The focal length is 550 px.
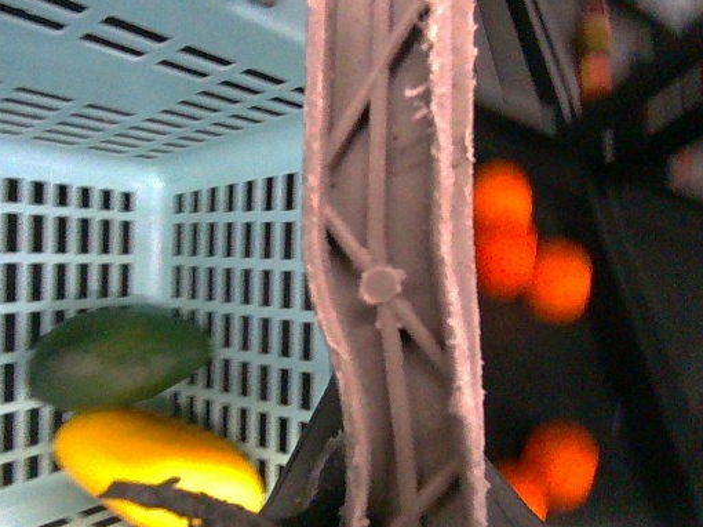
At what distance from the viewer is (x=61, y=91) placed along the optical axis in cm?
22.9

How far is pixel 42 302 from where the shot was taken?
313mm

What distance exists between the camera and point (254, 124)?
0.915ft

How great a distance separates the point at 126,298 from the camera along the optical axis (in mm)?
353

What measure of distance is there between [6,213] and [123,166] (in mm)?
74

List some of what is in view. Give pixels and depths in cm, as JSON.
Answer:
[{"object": "avocado", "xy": [116, 353], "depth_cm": 30.0}, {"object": "handle", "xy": [392, 279], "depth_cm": 6.9}, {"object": "mango", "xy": [157, 457], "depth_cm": 28.5}]

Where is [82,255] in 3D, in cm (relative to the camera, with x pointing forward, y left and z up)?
(33.1, 16.6, 0.5)

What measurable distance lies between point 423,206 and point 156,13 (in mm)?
139

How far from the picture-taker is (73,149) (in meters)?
0.313

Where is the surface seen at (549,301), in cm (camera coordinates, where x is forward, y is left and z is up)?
(77.9, -27.6, -5.3)

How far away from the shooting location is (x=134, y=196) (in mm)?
355

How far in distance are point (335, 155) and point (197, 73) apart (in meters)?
0.168

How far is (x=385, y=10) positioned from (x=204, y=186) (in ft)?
0.921

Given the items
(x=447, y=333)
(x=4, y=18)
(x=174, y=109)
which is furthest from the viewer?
(x=174, y=109)

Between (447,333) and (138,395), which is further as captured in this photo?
(138,395)

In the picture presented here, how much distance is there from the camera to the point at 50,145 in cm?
30.0

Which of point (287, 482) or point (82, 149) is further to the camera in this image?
point (82, 149)

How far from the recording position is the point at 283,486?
2.79 inches
